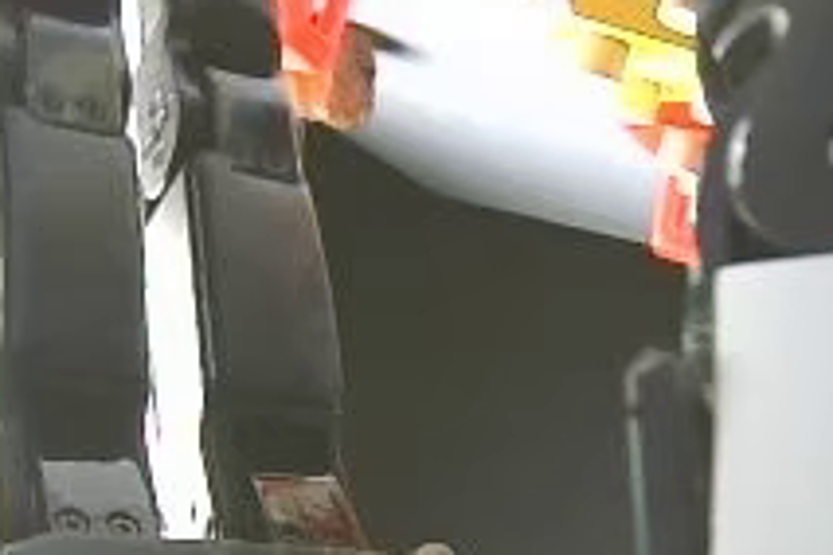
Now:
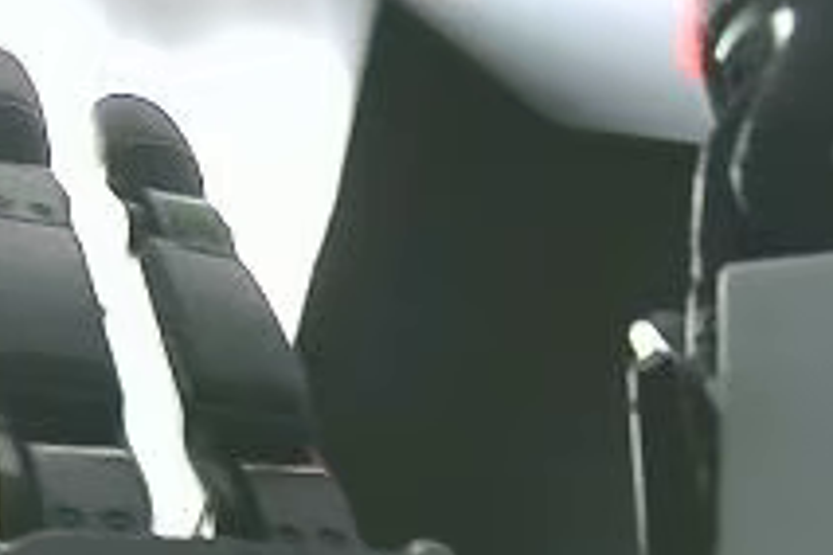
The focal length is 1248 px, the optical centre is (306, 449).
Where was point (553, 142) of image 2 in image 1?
[453, 223]
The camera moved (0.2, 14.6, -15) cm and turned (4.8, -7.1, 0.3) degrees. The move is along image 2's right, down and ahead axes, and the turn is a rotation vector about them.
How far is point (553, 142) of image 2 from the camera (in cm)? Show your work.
In image 1: (453, 223)
Lens distortion: small
Without the rotation = (453, 223) rotated by (-4.8, 7.1, -0.3) degrees = (609, 325)
Parallax in y = 325 − 142 = 183 px
Pixels from centre = 325 − 449 = -124 px
Depth = (focal length × move down − pixels from centre × move ahead) ÷ parallax = (1248 × 14.6 − (-124) × (-15)) ÷ 183 = (18220.8 − 1860) ÷ 183 = 16360.8 ÷ 183 = 89.4 cm
